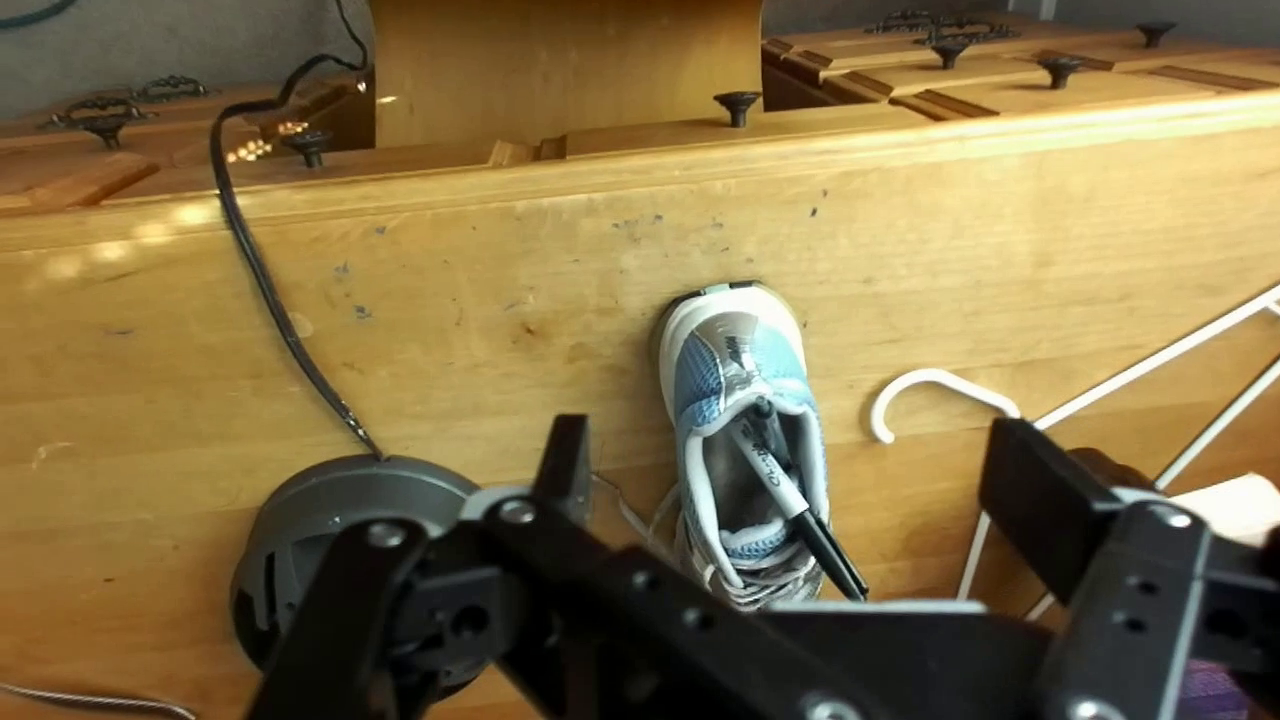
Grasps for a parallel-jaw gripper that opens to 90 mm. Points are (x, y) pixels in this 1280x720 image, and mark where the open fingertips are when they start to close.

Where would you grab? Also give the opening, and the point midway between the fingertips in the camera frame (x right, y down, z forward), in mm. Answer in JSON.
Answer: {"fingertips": [[668, 488], [836, 465]], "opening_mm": 90, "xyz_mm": [57, 61, 387]}

